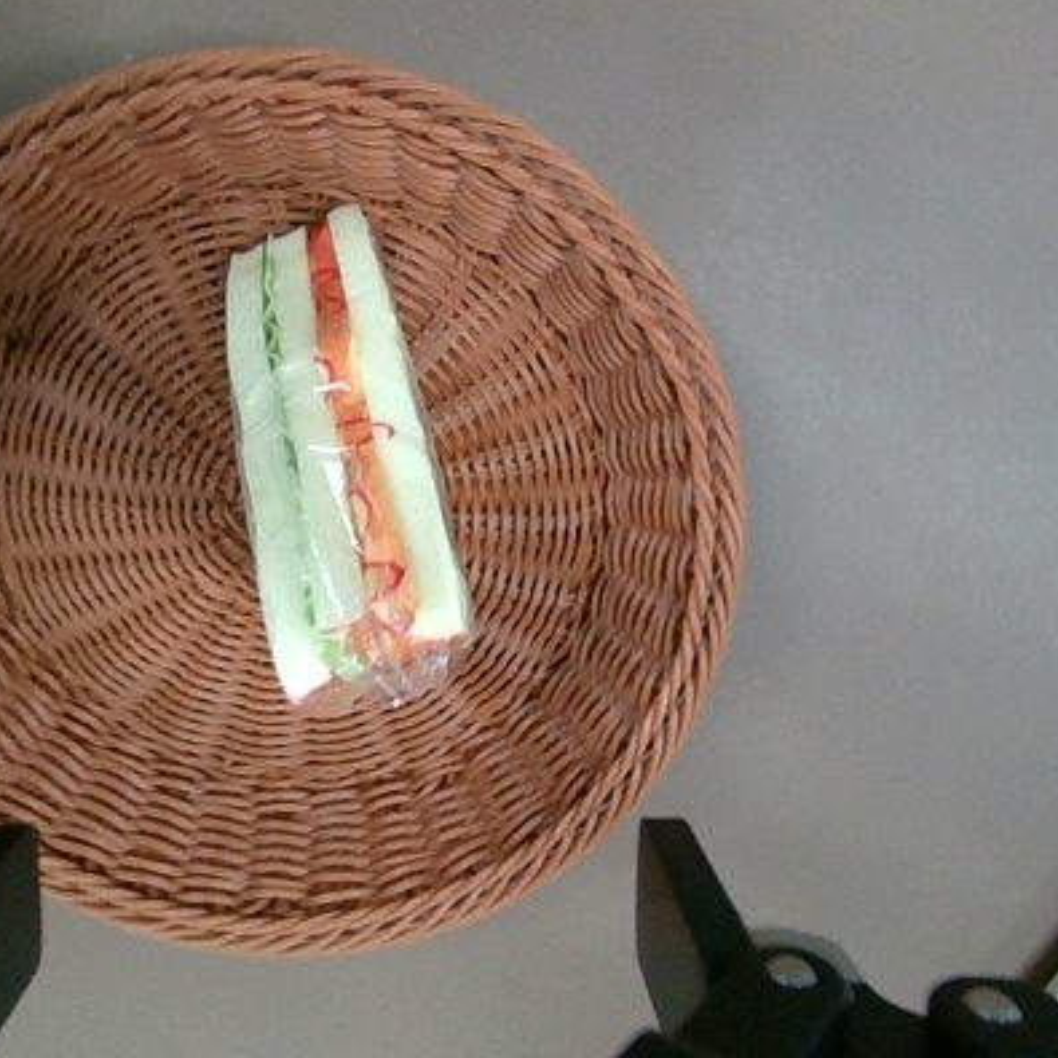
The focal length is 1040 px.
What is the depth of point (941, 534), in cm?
38.4
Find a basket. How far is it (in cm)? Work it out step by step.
Position in the image: (25, 577)
Endpoints: (271, 52), (271, 952)
Apparent size = 952 - 52 = 900 px
True size ≈ 28.9 cm
Depth = focal length * true size / apparent size = 1040 * 28.9 / 900 = 33.4 cm
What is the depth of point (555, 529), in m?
0.363
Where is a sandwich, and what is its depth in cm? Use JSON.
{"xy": [338, 456], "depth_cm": 26.8}
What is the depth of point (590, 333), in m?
0.335
